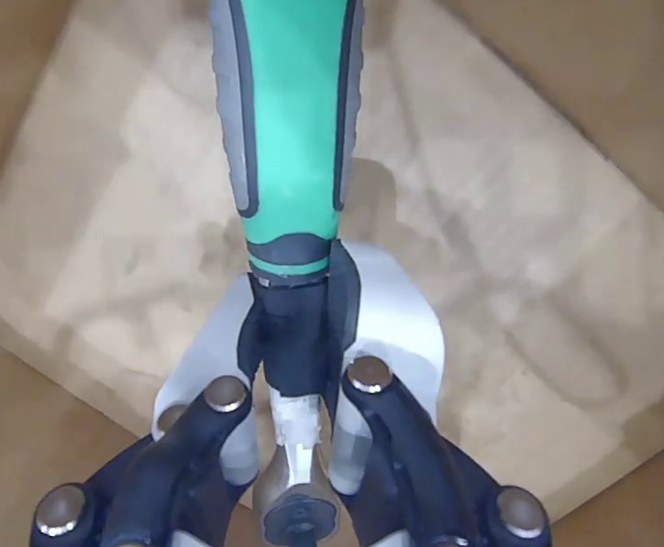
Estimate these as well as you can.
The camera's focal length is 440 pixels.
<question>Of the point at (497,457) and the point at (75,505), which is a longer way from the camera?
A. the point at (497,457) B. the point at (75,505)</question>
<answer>A</answer>
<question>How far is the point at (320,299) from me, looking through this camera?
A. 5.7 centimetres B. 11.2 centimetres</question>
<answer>B</answer>
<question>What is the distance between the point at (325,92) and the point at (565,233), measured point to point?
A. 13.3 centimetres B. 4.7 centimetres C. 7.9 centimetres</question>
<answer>A</answer>
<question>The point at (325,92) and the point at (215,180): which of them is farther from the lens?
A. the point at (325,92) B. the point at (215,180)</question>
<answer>B</answer>
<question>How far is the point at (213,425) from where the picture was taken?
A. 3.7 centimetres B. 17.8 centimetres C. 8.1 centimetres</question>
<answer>C</answer>
